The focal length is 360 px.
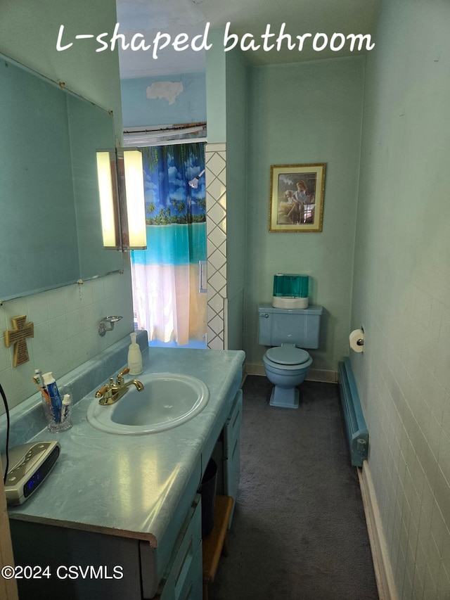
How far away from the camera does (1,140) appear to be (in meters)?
1.06

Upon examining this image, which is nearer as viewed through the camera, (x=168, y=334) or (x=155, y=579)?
(x=155, y=579)

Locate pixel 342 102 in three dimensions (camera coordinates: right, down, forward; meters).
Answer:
(0.93, -1.57, 2.88)

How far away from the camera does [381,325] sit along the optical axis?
1.74 meters

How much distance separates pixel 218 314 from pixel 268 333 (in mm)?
562

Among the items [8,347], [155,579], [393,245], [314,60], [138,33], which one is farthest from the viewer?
[314,60]

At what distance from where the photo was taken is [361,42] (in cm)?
266

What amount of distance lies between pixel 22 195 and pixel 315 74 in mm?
2668

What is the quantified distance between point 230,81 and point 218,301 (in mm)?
1549

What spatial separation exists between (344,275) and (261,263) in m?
0.72

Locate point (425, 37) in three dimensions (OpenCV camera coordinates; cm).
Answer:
(65, -85, 117)

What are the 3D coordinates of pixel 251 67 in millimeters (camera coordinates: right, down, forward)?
(219, -1924, 3004)

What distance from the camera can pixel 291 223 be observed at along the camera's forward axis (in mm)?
3137

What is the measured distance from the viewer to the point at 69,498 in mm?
864

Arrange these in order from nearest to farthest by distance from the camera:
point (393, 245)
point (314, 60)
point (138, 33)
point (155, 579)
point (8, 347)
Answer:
point (155, 579)
point (8, 347)
point (393, 245)
point (138, 33)
point (314, 60)

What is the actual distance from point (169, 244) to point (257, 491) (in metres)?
2.12

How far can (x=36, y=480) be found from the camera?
2.91ft

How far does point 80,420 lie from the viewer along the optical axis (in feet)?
3.93

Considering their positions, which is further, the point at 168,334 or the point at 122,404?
the point at 168,334

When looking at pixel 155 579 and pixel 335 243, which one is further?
pixel 335 243

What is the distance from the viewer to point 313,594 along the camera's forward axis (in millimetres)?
1416

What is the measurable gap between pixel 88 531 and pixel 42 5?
5.06ft

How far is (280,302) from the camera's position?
3070 millimetres
